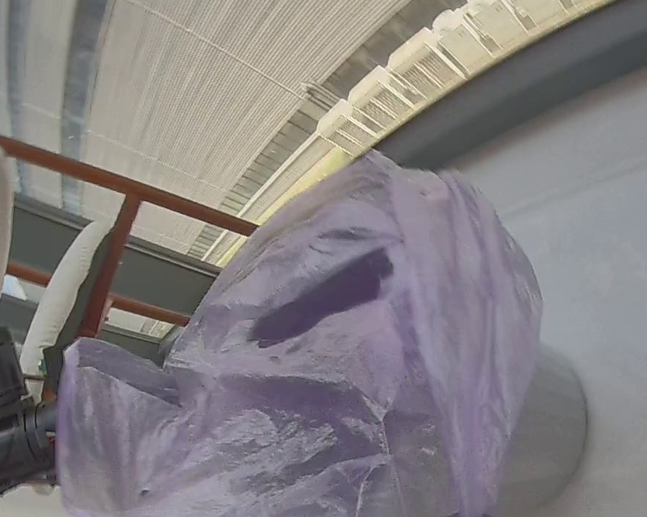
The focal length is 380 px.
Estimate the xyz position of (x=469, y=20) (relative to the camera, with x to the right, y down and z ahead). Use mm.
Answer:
(164, -319, 445)

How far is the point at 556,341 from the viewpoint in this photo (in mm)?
309

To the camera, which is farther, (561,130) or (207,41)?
(207,41)

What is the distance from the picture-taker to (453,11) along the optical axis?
17.59 inches

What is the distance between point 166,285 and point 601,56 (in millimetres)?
1278

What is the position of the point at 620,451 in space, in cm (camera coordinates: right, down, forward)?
(22.7, 15.3, 21.4)

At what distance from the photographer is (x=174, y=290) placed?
4.233 ft

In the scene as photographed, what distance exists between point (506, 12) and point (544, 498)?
0.562 m

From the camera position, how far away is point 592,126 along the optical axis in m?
0.358

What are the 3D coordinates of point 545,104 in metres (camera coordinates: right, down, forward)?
(0.262, -0.209, 0.419)

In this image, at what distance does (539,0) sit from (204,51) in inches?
19.09

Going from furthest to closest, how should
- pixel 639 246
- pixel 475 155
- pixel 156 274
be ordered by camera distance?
pixel 156 274 > pixel 475 155 > pixel 639 246

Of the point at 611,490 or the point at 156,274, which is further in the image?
the point at 156,274

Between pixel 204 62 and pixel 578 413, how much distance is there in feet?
2.335

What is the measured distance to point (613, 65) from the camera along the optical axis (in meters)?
0.335

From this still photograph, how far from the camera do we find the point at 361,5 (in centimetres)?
47.9

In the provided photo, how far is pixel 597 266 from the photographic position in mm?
297

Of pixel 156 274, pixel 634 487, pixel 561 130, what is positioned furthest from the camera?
pixel 156 274

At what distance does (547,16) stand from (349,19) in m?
0.260

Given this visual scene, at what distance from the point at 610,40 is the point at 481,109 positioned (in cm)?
18.6

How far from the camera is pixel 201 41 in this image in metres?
0.585

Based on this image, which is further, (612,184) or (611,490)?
(612,184)

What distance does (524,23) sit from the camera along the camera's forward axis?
1.380 ft
